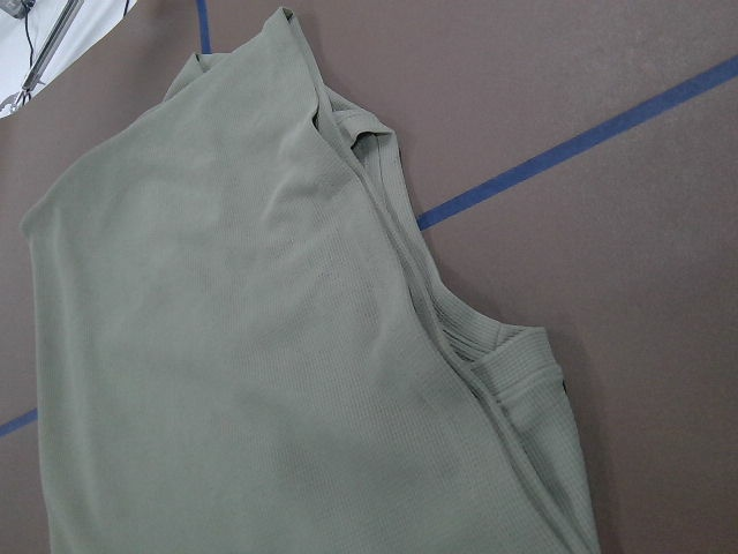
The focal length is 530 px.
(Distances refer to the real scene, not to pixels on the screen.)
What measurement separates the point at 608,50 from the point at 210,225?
0.913ft

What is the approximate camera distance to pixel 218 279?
366 millimetres

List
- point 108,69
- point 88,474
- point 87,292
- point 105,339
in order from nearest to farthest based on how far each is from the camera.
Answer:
point 88,474
point 105,339
point 87,292
point 108,69

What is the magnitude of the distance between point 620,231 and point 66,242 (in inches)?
18.14

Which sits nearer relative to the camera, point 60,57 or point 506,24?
point 506,24

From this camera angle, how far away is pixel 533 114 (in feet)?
0.95

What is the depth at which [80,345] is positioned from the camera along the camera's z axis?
0.42m

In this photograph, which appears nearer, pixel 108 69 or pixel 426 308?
pixel 426 308

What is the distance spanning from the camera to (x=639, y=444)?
216mm

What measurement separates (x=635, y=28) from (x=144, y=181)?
379mm

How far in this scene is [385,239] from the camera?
0.30 m

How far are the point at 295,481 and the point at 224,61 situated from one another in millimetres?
346

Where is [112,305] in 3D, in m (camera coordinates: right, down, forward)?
(-0.202, 0.024, 0.418)

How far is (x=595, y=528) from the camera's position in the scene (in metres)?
0.21

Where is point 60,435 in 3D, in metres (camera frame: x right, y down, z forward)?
(-0.230, 0.119, 0.395)

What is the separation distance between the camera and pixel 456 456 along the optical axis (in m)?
0.25

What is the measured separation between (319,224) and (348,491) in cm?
15.7

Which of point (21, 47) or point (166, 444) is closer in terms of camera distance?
point (166, 444)

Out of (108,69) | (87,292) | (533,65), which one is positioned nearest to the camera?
(533,65)

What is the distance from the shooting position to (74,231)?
1.595 ft

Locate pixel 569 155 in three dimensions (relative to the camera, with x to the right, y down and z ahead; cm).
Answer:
(10.1, -6.1, 27.2)

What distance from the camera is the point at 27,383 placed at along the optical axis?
0.45 m

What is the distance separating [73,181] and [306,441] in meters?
0.38
